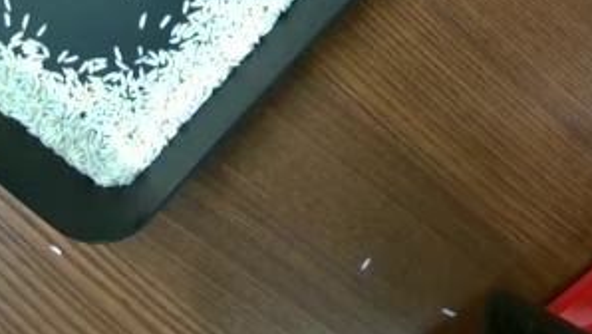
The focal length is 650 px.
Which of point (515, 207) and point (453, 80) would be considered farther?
point (515, 207)

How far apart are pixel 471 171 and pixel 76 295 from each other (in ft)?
0.603

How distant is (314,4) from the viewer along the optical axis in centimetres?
25.5

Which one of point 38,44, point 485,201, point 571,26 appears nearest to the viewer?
point 38,44

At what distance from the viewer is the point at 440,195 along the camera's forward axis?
29.6cm

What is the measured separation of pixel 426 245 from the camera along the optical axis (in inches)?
11.93

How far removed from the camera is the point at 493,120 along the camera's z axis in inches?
11.30

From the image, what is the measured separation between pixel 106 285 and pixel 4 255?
0.161 ft

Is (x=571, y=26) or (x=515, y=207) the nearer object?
(x=571, y=26)

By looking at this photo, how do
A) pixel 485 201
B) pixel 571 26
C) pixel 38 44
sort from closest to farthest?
pixel 38 44
pixel 571 26
pixel 485 201

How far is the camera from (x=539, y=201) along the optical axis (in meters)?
0.301

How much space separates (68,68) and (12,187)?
0.055 m

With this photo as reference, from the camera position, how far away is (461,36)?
274mm

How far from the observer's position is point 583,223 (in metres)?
0.307

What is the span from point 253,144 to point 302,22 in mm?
57

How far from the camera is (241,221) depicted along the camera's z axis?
29.1 cm

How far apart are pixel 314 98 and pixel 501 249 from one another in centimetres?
10.6

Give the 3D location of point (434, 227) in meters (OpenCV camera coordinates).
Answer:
(0.057, 0.025, 0.301)

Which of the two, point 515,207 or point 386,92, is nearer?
point 386,92

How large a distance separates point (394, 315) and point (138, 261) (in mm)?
118

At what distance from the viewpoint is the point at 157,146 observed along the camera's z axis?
270mm

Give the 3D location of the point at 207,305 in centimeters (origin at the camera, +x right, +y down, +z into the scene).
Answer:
(-4.2, 6.3, 30.3)

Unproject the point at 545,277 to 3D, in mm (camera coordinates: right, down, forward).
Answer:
(106, 47, 314)
